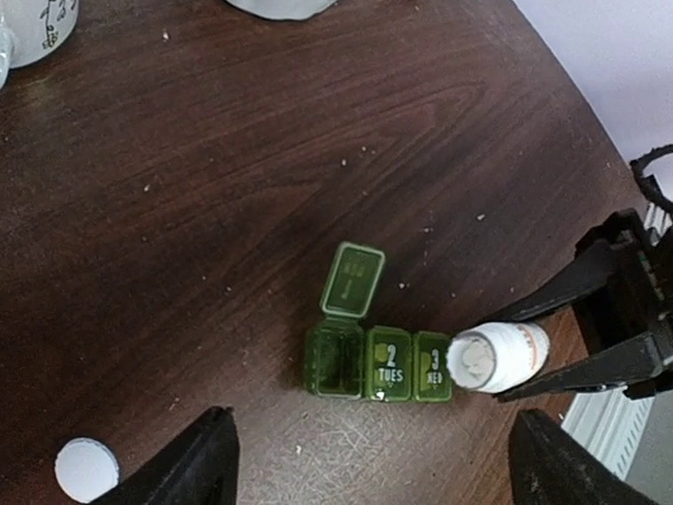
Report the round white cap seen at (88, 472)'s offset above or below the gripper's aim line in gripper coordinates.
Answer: Down: 7.2 centimetres
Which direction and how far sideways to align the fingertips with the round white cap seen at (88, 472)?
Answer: Left: 12.5 centimetres
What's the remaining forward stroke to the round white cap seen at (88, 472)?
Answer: Approx. 1.2 centimetres
